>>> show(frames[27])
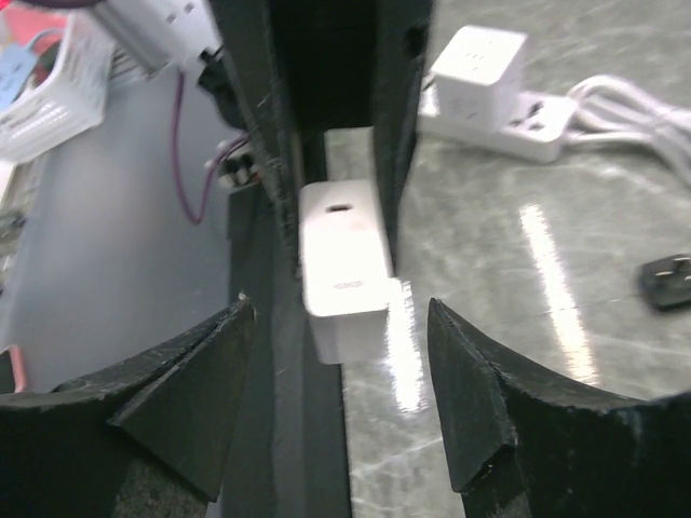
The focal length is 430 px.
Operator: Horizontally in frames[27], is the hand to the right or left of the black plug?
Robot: Left.
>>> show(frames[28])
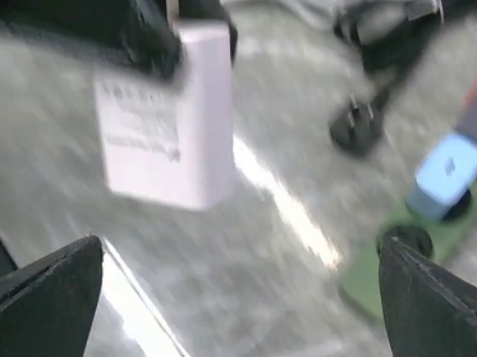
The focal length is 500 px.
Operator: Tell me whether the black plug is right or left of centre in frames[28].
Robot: Right.
